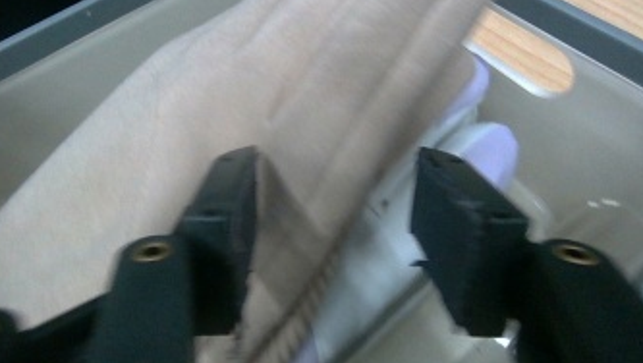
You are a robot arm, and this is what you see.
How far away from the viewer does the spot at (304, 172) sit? 3.9 inches
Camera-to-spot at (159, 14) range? 7.0 inches
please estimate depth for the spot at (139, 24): 6.9 inches
